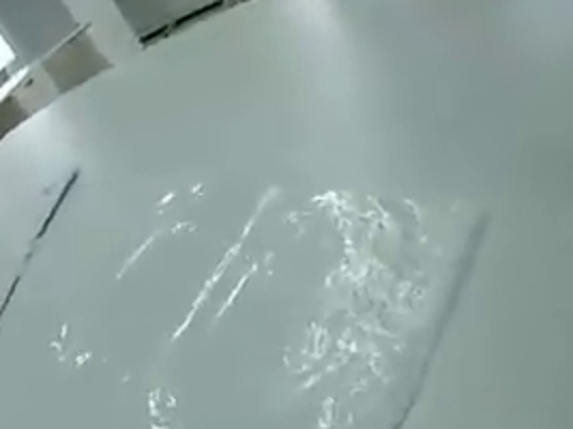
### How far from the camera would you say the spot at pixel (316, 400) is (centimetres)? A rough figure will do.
18 centimetres or so.

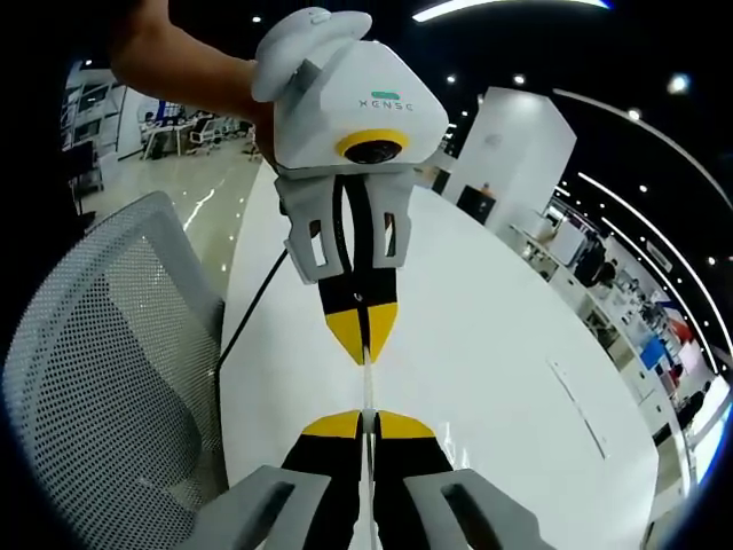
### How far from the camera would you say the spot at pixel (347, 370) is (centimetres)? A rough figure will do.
26 centimetres or so.

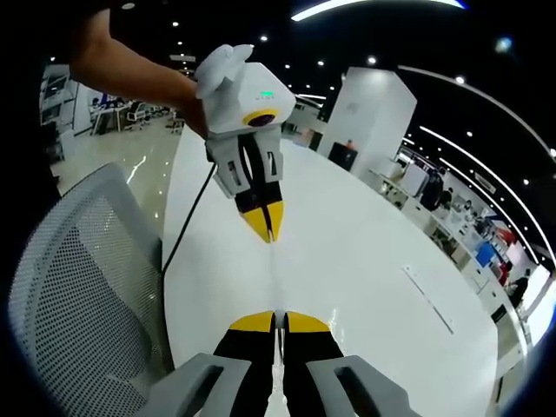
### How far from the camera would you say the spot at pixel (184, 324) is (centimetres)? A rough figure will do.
18 centimetres or so.

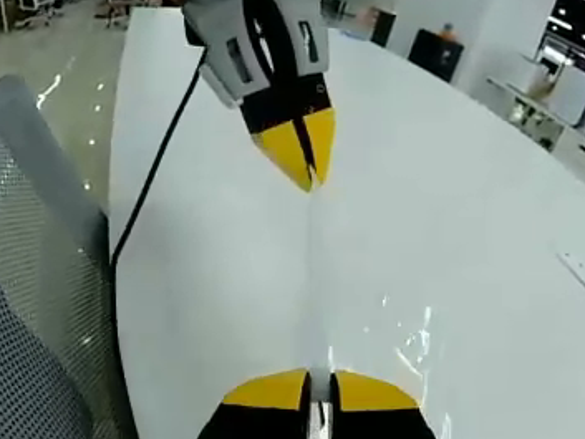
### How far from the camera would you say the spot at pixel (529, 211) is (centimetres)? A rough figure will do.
54 centimetres or so.

